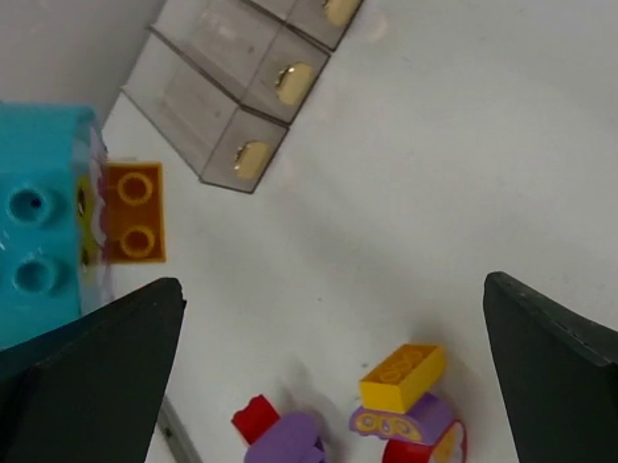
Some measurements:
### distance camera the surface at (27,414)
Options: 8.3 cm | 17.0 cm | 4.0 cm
8.3 cm

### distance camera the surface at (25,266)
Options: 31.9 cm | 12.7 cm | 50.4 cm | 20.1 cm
12.7 cm

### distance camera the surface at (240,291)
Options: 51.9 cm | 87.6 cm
51.9 cm

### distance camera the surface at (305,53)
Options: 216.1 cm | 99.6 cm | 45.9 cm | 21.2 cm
45.9 cm

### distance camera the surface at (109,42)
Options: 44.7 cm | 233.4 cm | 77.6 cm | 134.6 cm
77.6 cm

